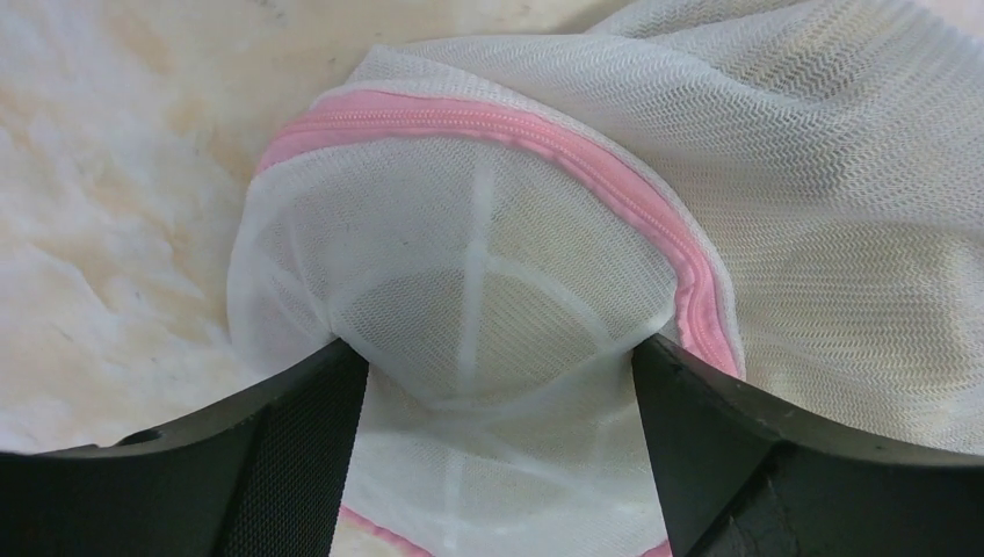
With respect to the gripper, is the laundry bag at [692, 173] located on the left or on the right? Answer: right
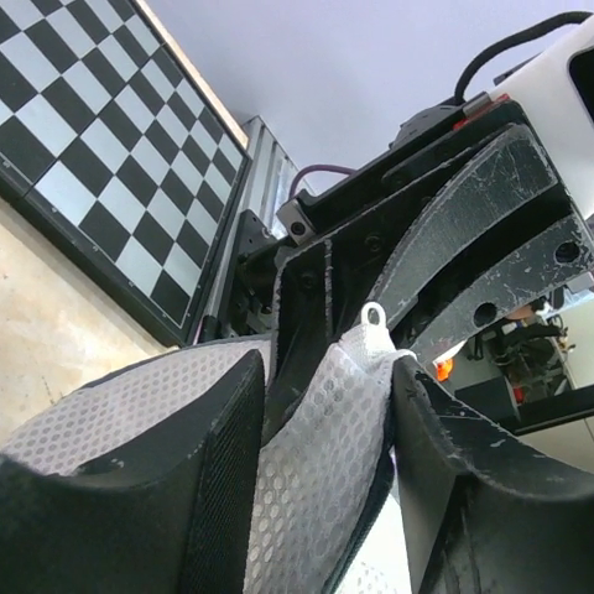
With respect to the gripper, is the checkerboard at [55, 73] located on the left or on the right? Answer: left
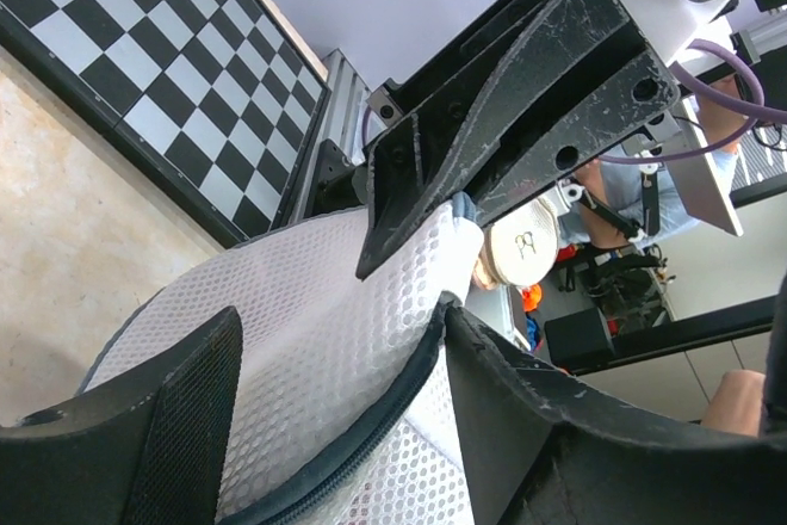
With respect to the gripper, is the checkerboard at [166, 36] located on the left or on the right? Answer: left
